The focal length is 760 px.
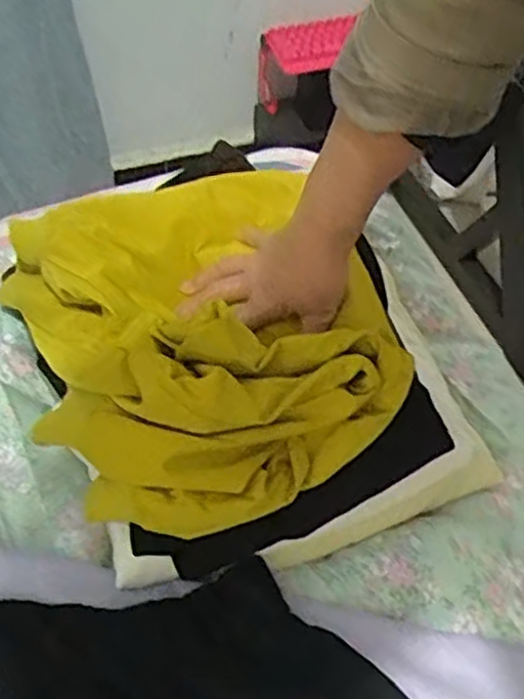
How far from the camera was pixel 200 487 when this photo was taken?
46.5 cm

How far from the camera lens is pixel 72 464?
23.85 inches

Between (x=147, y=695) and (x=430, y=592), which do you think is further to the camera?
(x=430, y=592)

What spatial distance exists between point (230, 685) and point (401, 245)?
1.459 ft

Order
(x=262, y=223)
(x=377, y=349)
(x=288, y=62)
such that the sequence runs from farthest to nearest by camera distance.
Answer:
(x=288, y=62) → (x=262, y=223) → (x=377, y=349)

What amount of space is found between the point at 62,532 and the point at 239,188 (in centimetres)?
31.2

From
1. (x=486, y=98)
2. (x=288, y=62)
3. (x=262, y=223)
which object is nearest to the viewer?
(x=486, y=98)

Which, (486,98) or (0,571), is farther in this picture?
(0,571)

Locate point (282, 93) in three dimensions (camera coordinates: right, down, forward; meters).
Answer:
(0.040, -0.474, 1.440)

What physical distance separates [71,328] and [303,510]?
214 millimetres

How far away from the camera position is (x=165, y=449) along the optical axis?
46.6 cm

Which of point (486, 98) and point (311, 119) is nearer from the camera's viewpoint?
point (486, 98)

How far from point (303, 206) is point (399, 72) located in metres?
0.134

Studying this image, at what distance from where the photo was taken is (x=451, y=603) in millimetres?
534

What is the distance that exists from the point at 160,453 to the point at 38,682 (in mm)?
157

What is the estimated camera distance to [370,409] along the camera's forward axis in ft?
1.641

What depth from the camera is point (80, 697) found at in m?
0.449

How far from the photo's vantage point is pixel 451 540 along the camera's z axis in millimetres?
563

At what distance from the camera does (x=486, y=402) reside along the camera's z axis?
25.85 inches

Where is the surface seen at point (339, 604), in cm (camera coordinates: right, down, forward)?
(5.5, 18.3, 53.5)

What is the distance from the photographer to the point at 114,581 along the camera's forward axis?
536mm

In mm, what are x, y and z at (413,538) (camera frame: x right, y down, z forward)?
(114, 142, 562)

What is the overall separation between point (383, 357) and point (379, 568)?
0.164 metres
